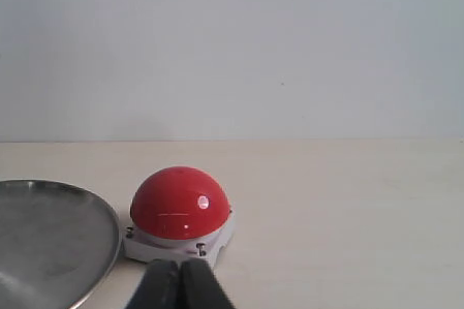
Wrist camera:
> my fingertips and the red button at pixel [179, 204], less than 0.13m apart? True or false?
False
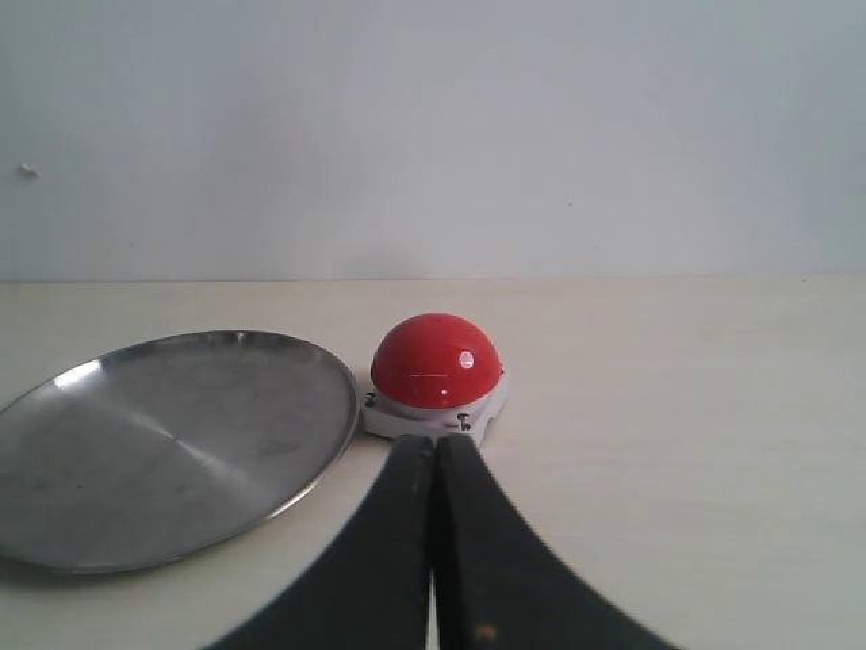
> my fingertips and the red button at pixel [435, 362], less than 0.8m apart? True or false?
True
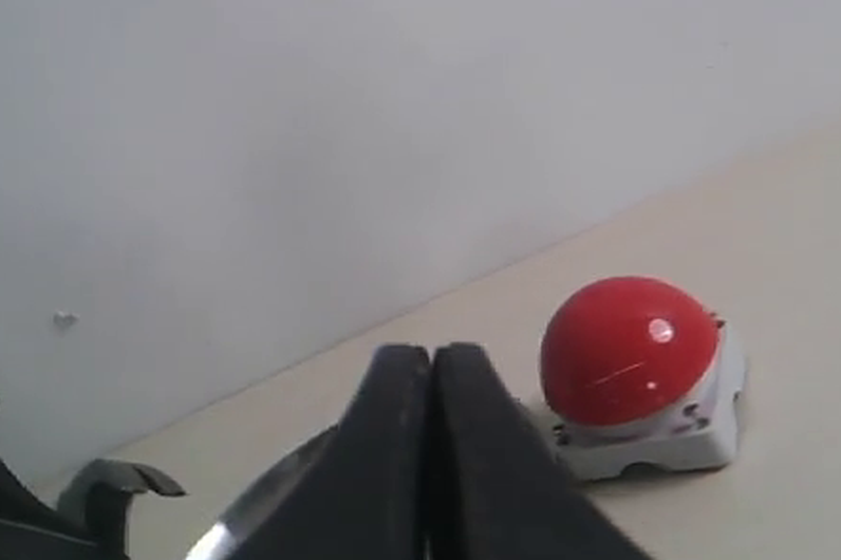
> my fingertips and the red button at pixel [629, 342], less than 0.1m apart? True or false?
False
